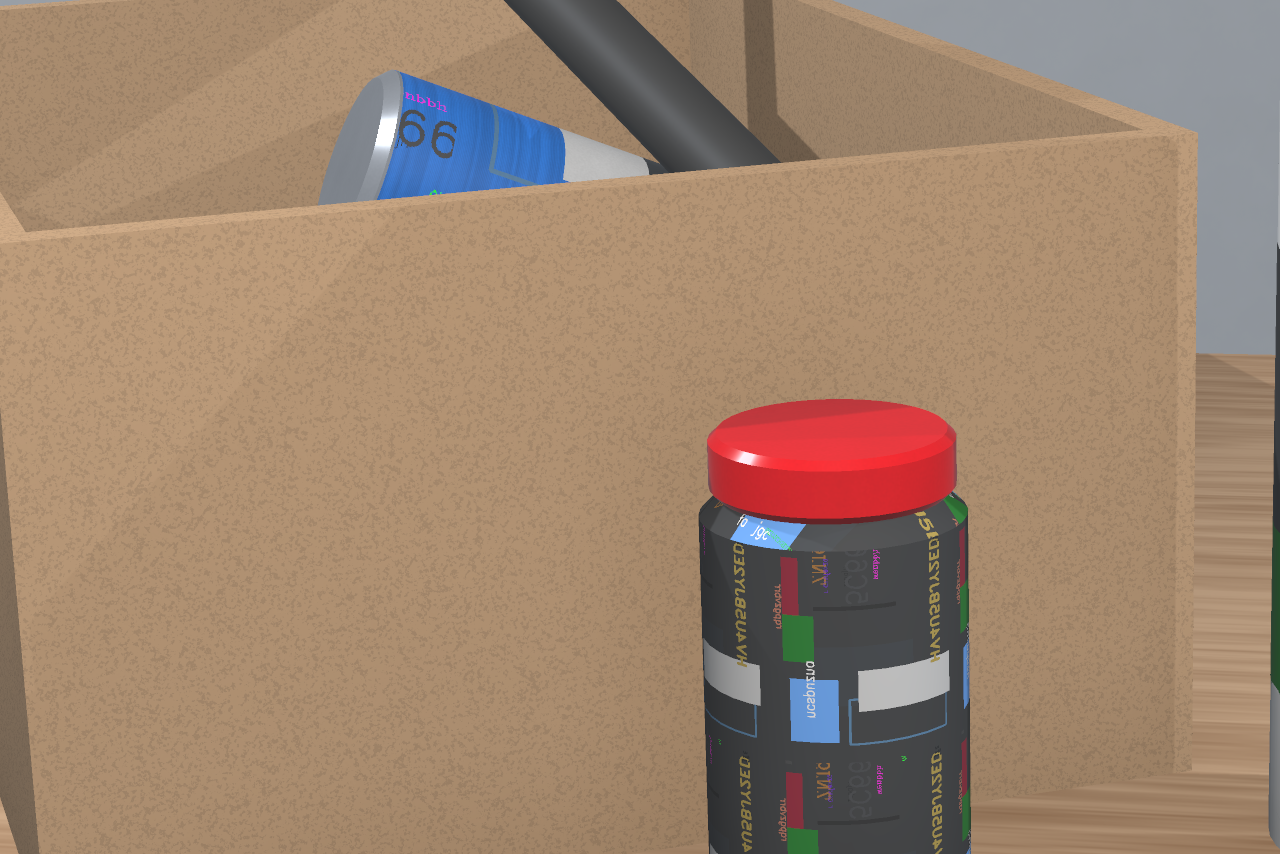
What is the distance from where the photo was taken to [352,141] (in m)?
1.058

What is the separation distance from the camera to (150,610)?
0.789m

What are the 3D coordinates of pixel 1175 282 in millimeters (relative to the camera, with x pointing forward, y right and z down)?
(846, 135, -36)

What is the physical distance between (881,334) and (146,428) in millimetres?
182

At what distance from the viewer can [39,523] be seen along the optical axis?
2.545 feet

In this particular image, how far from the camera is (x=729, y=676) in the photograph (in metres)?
0.774

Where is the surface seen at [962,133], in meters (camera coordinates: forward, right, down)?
(0.962, 0.093, -0.084)

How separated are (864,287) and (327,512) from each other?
143 millimetres

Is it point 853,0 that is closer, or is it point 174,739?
point 174,739

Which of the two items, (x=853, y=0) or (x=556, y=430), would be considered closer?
(x=556, y=430)

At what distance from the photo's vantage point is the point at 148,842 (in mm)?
802

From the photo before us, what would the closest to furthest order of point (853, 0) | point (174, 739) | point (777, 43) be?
point (174, 739) < point (777, 43) < point (853, 0)

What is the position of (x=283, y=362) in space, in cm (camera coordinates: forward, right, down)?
(78.3, -8.3, -1.5)

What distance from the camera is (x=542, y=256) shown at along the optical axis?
79.5 cm

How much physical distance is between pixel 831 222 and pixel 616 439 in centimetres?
7.4

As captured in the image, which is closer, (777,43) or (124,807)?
(124,807)

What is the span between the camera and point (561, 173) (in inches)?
41.17

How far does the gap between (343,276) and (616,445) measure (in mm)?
81

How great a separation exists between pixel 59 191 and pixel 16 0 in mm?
2221

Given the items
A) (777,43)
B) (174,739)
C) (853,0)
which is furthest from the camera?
(853,0)

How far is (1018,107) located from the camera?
0.920 m

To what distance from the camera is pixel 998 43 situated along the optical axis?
3.452m

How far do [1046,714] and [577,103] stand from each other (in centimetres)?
40.3
